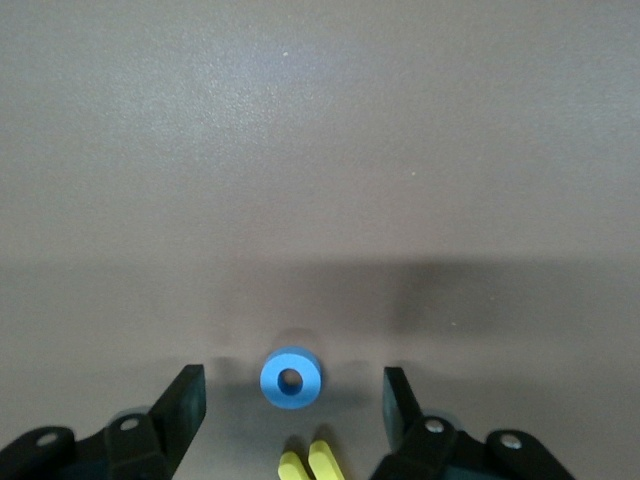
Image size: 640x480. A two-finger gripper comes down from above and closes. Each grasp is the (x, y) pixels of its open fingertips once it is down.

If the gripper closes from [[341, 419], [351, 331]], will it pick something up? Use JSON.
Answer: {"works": false, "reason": "misses"}

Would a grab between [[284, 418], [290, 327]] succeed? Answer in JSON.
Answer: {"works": true}

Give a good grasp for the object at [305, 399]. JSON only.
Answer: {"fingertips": [[239, 358], [344, 390]]}

